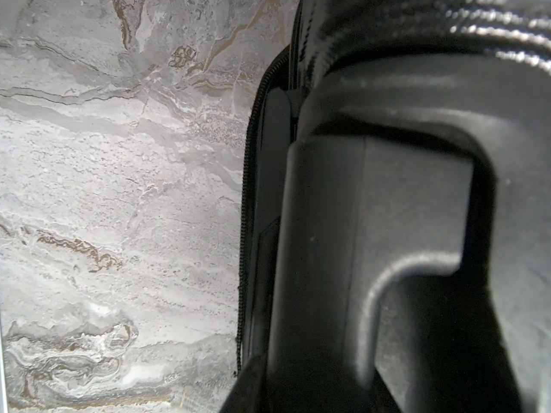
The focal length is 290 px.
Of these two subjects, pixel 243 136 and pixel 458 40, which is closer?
pixel 458 40

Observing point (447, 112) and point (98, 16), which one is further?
point (98, 16)

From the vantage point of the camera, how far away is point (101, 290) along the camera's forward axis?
270 millimetres

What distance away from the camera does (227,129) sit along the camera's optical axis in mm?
266

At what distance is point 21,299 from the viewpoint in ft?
0.896

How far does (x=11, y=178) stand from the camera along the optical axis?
0.275 meters

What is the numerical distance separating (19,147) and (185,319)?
193mm

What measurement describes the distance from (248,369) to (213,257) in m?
0.190

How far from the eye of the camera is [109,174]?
271mm

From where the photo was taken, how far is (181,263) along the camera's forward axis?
26.6 cm

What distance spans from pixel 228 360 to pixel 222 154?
0.172 metres

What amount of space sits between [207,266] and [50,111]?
0.585 feet

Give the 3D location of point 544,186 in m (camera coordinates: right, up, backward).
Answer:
(0.060, 0.004, -0.057)

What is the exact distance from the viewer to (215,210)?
10.45 inches

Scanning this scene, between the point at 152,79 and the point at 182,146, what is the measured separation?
0.059 meters

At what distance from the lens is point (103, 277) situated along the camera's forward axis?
27.0 cm

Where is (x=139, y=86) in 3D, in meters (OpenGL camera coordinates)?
(-0.114, 0.096, -0.271)

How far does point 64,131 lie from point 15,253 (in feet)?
0.342

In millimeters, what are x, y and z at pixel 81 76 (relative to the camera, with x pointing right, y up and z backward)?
(-161, 103, -273)

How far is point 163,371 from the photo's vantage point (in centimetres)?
26.5

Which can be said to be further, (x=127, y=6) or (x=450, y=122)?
(x=127, y=6)
